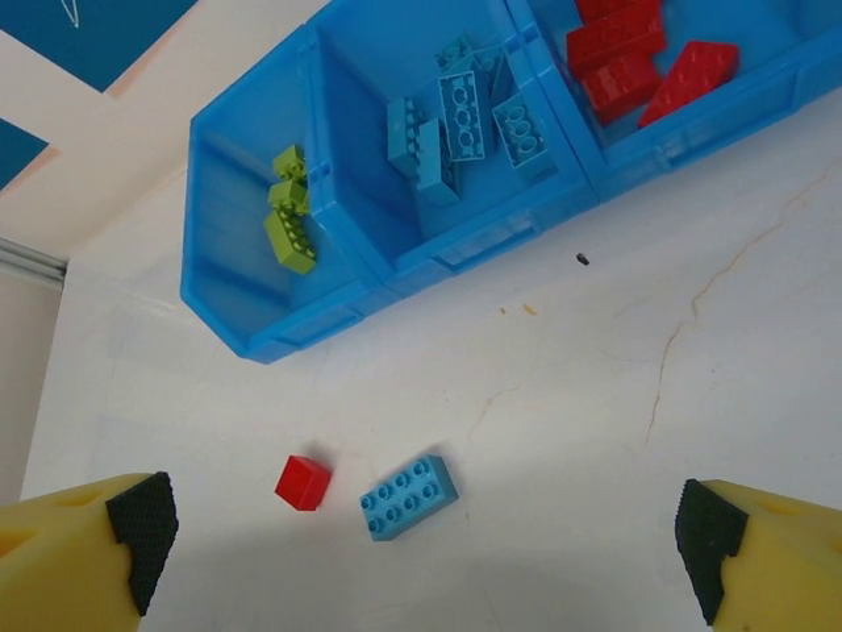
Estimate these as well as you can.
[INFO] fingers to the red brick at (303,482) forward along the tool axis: 0.226 m
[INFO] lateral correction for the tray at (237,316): Left
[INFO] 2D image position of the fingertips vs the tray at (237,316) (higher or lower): Lower
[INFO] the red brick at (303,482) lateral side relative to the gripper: Left
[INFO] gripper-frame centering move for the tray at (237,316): 0.156 m left; 0.122 m down
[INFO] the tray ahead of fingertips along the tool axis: 0.315 m
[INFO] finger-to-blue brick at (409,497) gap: 0.259 m
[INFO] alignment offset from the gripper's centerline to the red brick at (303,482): 0.092 m left; 0.219 m down
